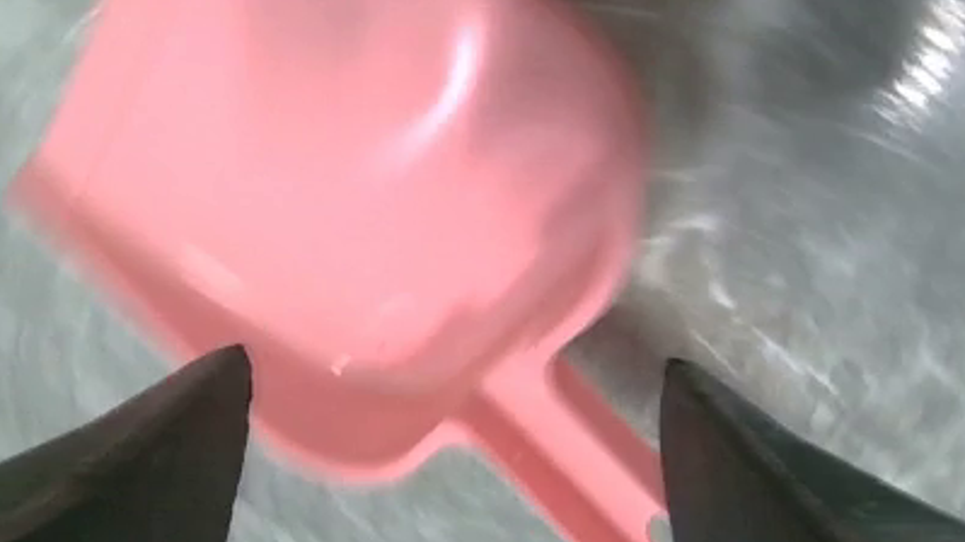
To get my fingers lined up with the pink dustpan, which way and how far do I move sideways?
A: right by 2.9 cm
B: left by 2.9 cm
B
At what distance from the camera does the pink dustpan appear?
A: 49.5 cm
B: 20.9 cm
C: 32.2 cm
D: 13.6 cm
B
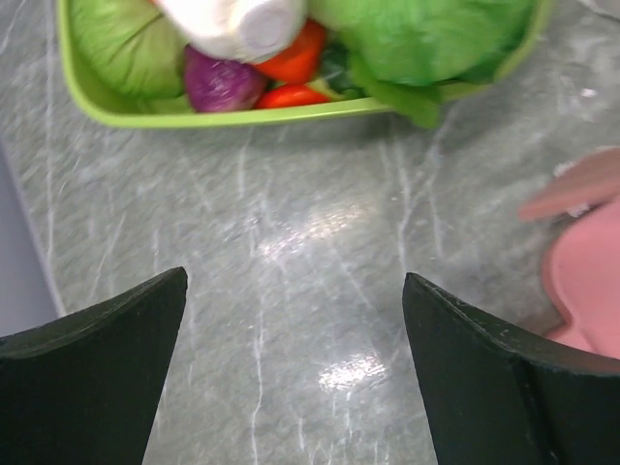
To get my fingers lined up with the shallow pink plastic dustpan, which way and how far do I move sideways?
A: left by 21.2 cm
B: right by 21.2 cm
B
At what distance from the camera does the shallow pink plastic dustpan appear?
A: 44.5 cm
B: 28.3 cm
B
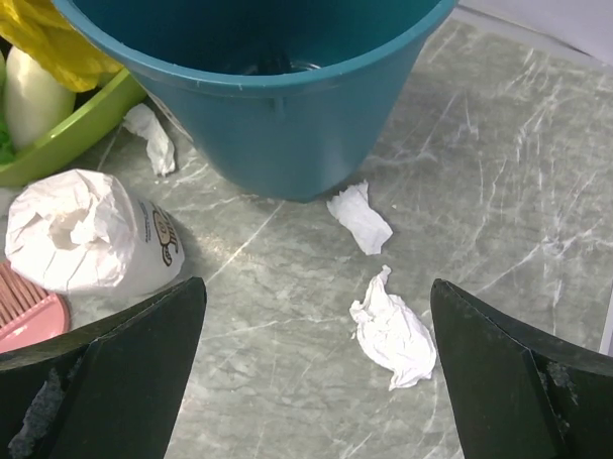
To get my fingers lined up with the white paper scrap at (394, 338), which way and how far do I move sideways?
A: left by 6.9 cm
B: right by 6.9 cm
B
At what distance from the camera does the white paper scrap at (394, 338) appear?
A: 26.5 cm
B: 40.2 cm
B
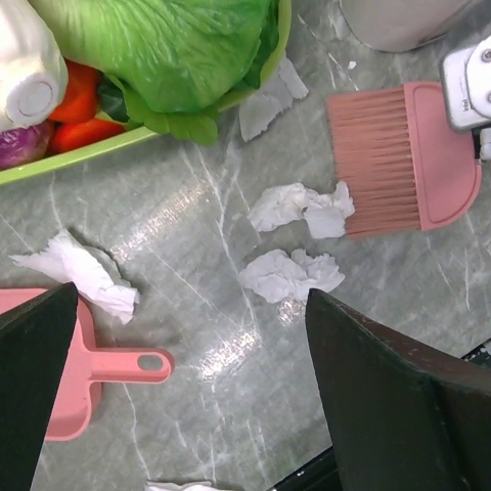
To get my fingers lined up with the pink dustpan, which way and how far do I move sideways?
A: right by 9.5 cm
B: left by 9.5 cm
B
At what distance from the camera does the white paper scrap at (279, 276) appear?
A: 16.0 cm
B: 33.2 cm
B
